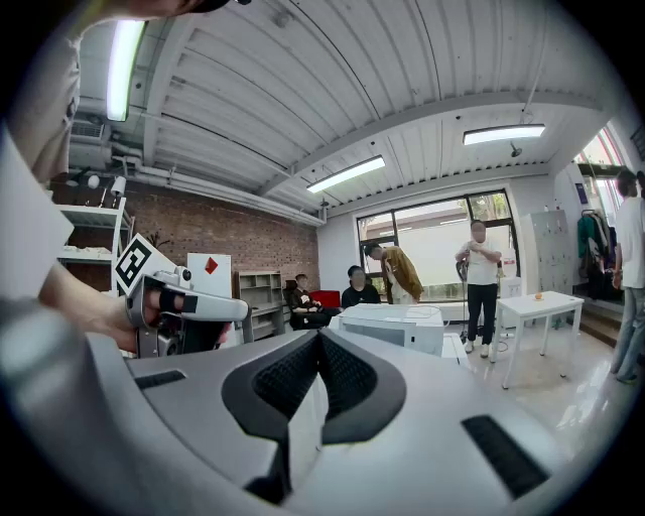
> Measure how far the microwave at pixel (392,325) and pixel (245,274) are from each other. Give it in centimeters.
251
> As seen in the photo, which lies farther from the camera: the microwave at pixel (392,325) or pixel (245,274)?
pixel (245,274)
> Estimate the true distance between pixel (268,213) and pixel (244,215). Give it in centimeters.
59
> I want to know how far pixel (413,333) is from pixel (202,252). Give it in centimeters.
274
> How far is pixel (319,240) located from pixel (399,167)? Give it in centimeters.
277
> Check whether the distance from the camera to pixel (268,213) exceeds 200 cm.
yep
> Can you tell how far pixel (319,240) is from the camera? Give it in centimeters.
441
> Please report the distance between the lens and pixel (399,167). Give it in centimeters.
234
